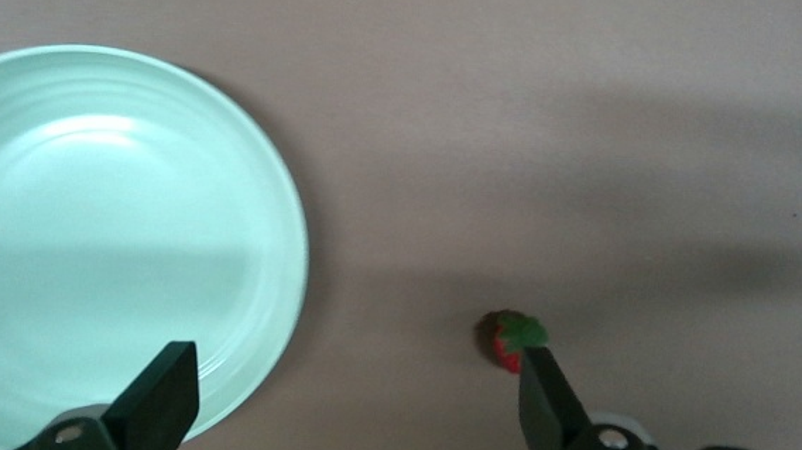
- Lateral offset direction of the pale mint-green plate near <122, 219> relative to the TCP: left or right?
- Left.
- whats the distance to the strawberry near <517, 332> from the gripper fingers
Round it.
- 0.15 meters.
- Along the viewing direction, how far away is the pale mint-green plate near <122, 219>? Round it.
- 0.27 meters.
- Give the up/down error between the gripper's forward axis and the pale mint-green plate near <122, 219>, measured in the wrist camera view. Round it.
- 0.03 meters up.
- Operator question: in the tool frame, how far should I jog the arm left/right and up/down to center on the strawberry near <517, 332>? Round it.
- 0.08 meters right / 0.04 meters down.
